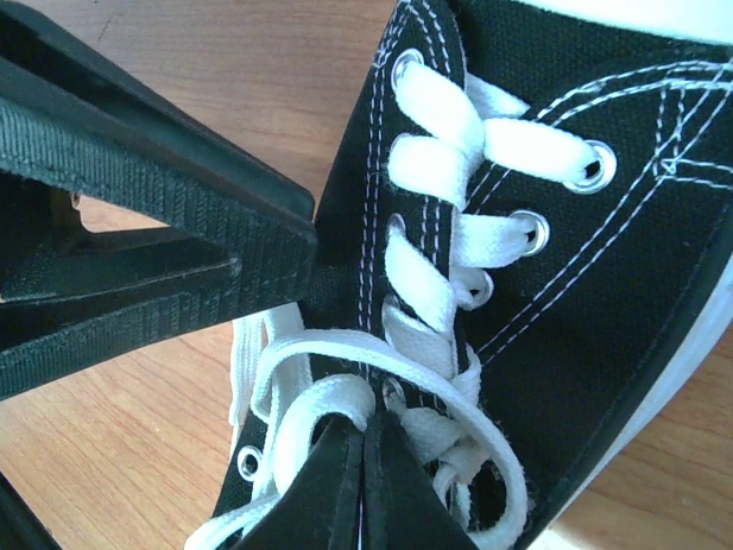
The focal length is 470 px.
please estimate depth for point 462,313 9.7 cm
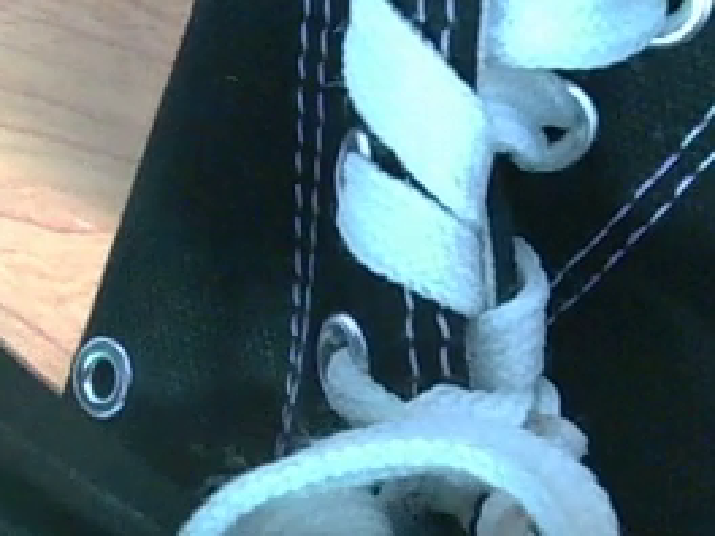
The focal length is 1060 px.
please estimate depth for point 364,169 9.0 cm
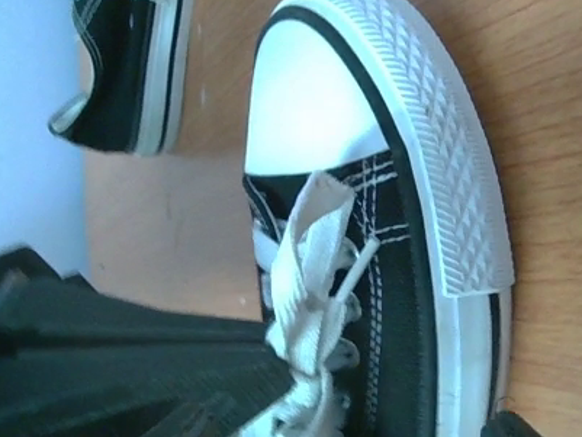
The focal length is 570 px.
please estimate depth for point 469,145 13.3 cm
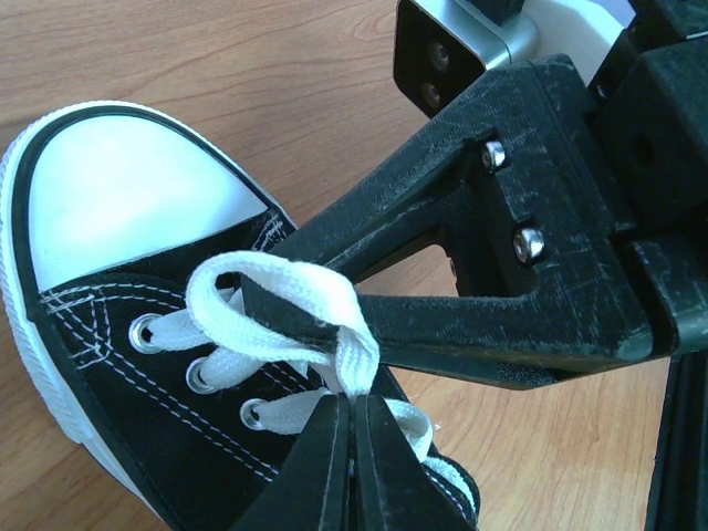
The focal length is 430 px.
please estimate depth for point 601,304 7.5 cm
